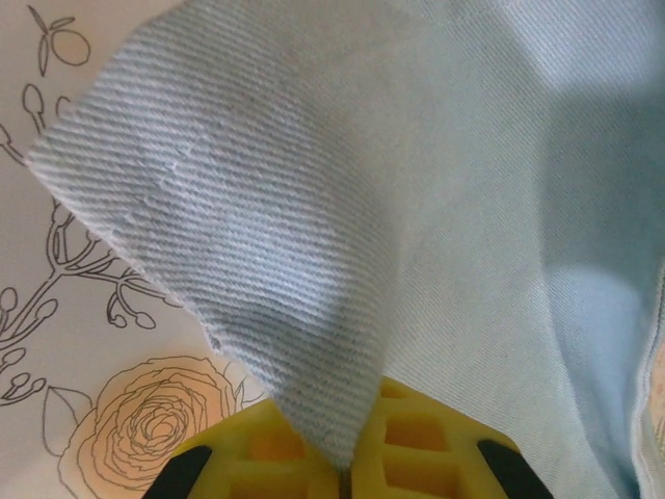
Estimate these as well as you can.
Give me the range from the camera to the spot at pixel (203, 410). 0.106m
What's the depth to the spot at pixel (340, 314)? 0.075m
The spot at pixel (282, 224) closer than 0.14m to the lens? yes
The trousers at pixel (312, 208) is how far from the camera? 0.078m
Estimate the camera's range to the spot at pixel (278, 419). 0.073m
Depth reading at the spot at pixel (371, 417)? 0.072m
